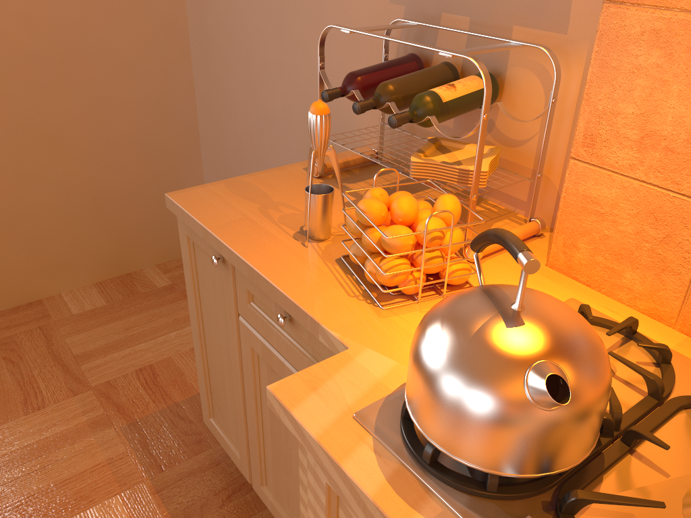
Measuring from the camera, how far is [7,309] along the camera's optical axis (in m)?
2.52

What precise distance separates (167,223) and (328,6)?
146cm

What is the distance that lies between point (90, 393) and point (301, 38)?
1400 millimetres

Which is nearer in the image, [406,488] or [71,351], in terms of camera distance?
[406,488]

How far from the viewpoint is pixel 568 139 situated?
4.00 feet

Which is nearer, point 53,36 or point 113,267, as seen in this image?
point 53,36

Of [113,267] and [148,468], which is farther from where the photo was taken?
[113,267]

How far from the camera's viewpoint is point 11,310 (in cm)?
251

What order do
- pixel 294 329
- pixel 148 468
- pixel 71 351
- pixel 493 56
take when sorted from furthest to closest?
pixel 71 351 → pixel 148 468 → pixel 493 56 → pixel 294 329

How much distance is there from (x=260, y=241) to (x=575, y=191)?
61 centimetres

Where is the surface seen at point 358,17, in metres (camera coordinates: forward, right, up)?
(1.63, 0.04, 0.66)

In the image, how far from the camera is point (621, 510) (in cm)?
68

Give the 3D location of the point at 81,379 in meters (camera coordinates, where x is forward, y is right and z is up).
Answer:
(2.15, -0.95, -0.43)

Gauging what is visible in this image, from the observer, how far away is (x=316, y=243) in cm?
123

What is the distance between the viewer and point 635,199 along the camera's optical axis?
38.8 inches

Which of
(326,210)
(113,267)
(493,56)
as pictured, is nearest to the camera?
(326,210)

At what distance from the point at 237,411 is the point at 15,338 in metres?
1.32

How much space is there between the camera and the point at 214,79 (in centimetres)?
245

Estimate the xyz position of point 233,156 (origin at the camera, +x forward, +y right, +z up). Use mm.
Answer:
(2510, -471, 432)

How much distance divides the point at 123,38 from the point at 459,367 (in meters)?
2.22

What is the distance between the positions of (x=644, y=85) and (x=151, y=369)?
1870 millimetres

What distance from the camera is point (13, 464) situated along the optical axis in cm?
181

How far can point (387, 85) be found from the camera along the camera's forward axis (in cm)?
128
